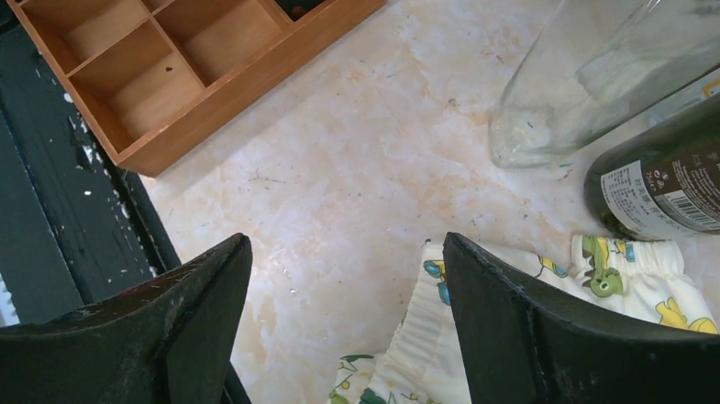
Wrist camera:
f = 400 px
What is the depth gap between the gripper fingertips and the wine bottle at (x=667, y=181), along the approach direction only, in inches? 2.3
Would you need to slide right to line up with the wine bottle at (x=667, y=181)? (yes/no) Yes
